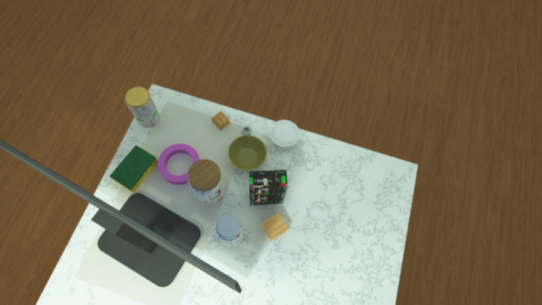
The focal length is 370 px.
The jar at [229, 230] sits 83.1 centimeters from the camera.
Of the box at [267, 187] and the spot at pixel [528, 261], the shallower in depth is the box at [267, 187].
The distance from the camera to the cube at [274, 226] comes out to 92.3 centimeters.
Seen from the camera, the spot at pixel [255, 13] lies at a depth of 212.6 centimeters.
